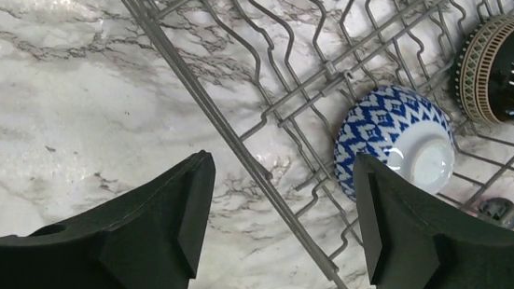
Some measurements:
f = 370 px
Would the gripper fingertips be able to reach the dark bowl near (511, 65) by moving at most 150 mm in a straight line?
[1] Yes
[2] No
[2]

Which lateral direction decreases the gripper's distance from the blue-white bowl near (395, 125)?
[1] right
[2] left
[1]

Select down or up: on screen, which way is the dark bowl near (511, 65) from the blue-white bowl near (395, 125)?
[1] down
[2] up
[2]

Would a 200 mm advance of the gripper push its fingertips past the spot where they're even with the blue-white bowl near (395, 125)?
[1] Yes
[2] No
[1]

